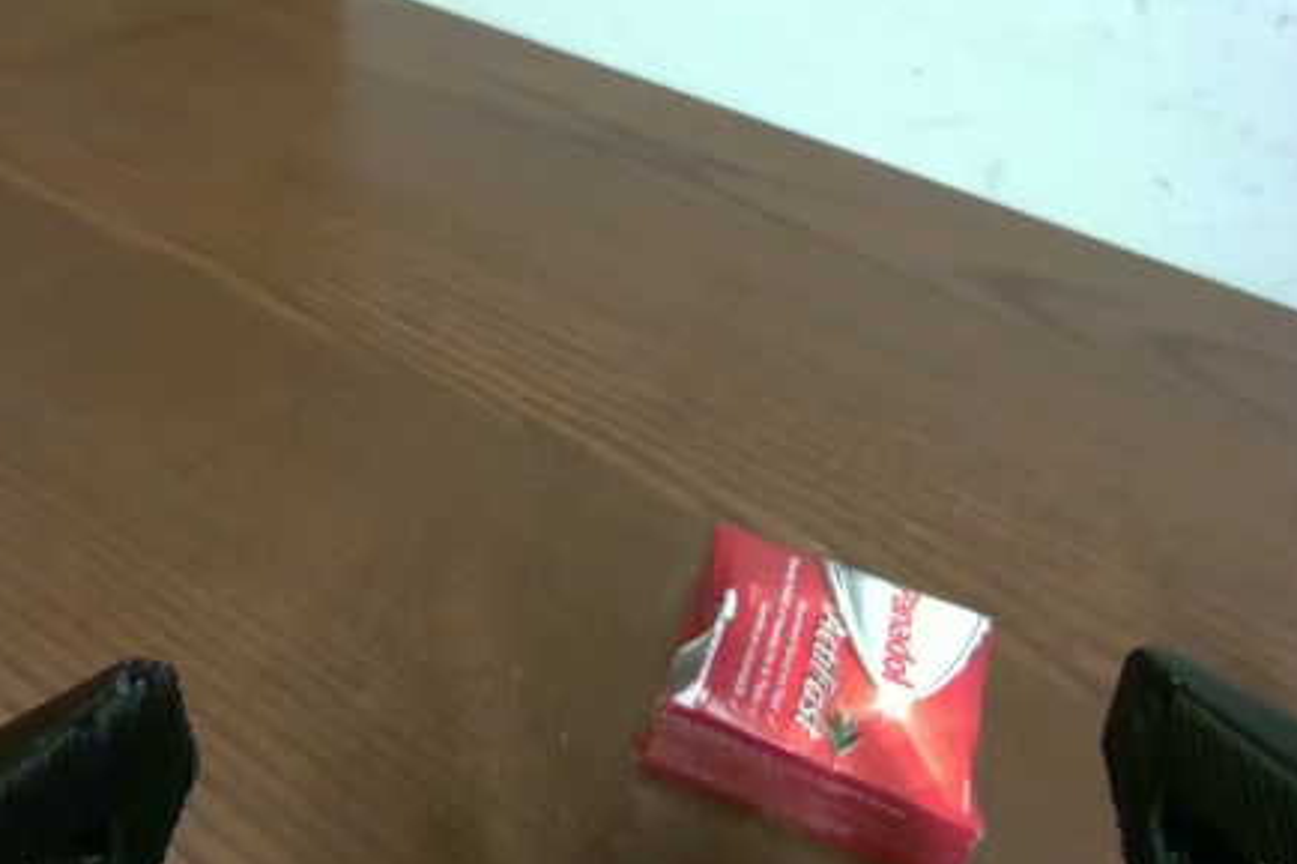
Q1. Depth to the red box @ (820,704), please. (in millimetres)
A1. I'd say 248 millimetres.

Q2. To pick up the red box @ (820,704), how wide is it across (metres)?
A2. Somewhere near 0.078 metres.

